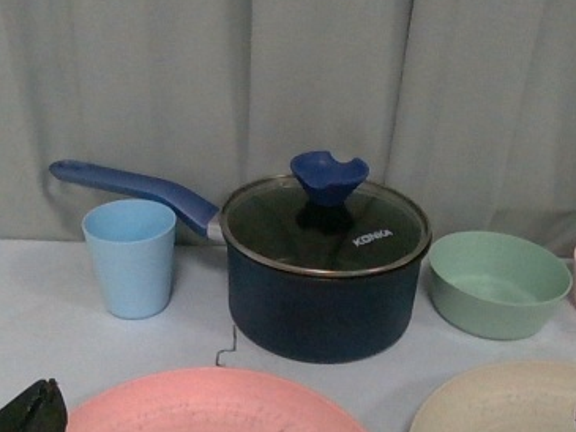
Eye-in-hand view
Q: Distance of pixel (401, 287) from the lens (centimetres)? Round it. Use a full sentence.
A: The distance from the camera to pixel (401, 287) is 48 centimetres.
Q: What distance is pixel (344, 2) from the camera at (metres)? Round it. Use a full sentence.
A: Pixel (344, 2) is at a depth of 0.51 metres.
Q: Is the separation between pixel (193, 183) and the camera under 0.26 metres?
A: No.
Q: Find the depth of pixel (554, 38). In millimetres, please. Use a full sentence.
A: The camera sees pixel (554, 38) at a depth of 537 millimetres.
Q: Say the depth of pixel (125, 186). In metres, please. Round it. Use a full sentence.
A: The range from the camera to pixel (125, 186) is 0.55 metres.
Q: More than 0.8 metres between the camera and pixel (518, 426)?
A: No.
